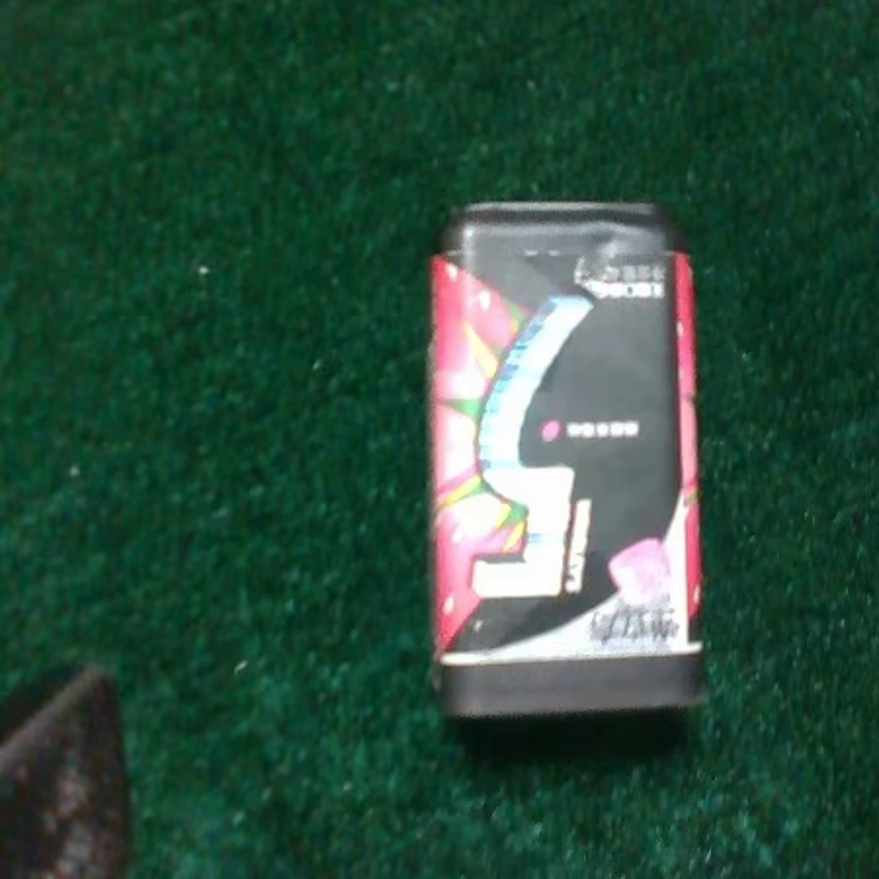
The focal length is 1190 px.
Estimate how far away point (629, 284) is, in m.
0.186
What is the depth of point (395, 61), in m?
0.226
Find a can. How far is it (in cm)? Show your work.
Pixel: (559, 352)
Edges: (557, 204), (569, 711)
Span in the image = √((569 − 557)² + (711 − 204)²) = 507 px
Real span ≈ 7.8 cm
Distance from the camera = focal length × real span ÷ span in the image = 1190 × 7.8 ÷ 507 = 18.3 cm
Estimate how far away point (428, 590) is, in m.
0.219
